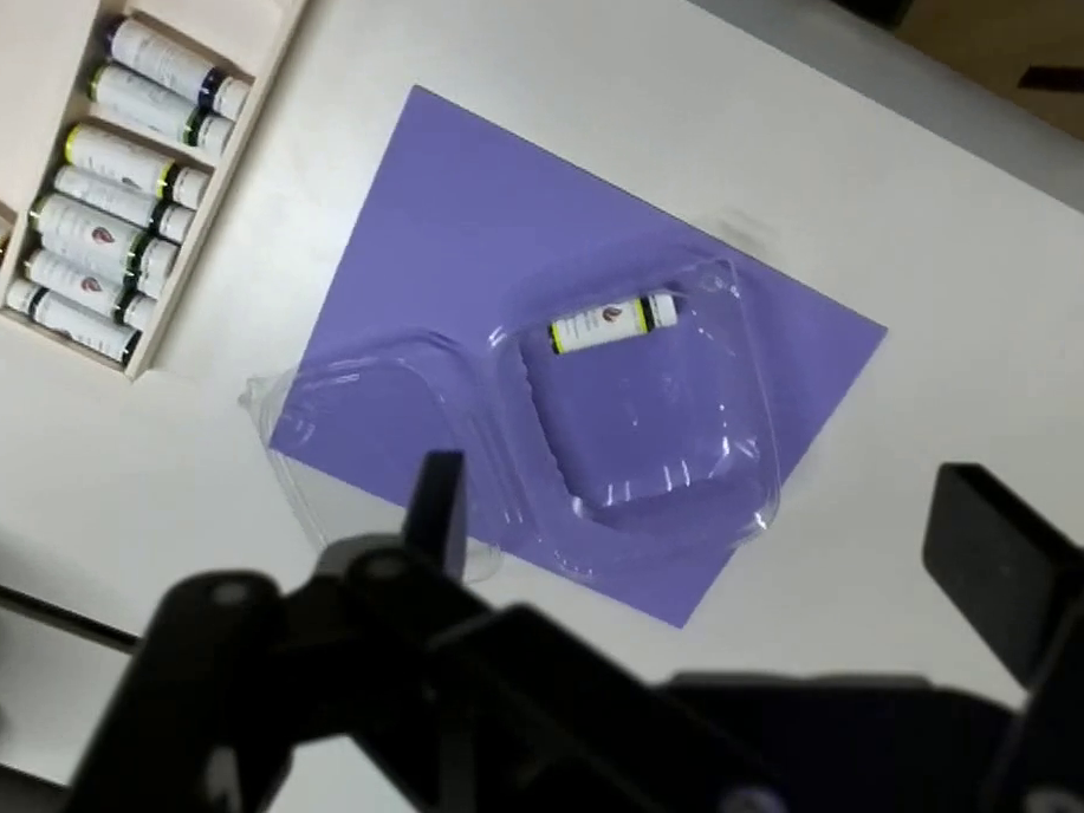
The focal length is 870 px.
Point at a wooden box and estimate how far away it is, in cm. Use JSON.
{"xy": [11, 69], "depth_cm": 49.5}
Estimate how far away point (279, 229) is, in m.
0.531
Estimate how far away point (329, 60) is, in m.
0.493
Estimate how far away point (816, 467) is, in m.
0.591
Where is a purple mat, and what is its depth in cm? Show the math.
Location: (442, 221)
Edge pixels: (338, 265), (782, 487)
Size in pixels = √((782 - 338)² + (487 - 265)²) = 496 px
True size ≈ 33.0 cm
Distance = focal length · true size / size in pixels = 870 · 33.0 / 496 = 57.9 cm
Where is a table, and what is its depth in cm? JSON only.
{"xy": [844, 199], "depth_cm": 52.1}
